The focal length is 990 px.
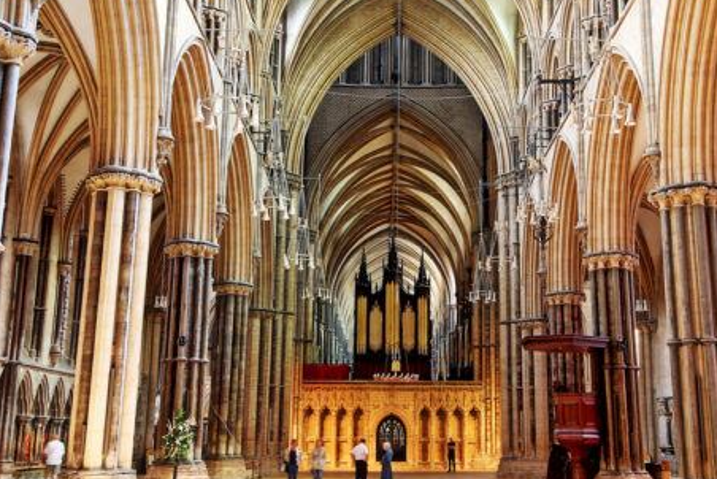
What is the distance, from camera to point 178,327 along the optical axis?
21798 mm

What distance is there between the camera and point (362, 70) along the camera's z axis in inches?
1702

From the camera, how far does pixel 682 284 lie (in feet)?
52.3

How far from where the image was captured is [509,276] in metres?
34.3

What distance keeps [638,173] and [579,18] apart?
4052 mm

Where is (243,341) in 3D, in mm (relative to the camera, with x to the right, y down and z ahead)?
(-3395, 2996, 29879)

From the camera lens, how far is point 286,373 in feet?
124

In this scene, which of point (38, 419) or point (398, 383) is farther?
point (398, 383)

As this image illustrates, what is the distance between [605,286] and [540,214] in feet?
24.5

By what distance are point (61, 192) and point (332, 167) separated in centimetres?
1516

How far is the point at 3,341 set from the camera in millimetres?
28254

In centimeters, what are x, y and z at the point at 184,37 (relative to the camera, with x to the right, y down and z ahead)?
(-334, -391, 1898)

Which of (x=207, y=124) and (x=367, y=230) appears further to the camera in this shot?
(x=367, y=230)

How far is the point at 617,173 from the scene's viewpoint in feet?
71.9

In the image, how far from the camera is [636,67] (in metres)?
18.1

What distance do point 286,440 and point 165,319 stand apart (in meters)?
18.4

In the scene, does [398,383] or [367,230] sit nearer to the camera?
[398,383]

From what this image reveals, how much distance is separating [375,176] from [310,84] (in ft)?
51.3

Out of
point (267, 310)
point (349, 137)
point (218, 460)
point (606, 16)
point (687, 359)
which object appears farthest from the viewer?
point (349, 137)

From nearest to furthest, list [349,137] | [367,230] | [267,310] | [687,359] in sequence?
[687,359] → [267,310] → [349,137] → [367,230]

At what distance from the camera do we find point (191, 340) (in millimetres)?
21982

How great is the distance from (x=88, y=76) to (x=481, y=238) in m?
26.9

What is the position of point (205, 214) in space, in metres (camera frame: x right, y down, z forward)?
(-3.47, -0.59, 22.67)
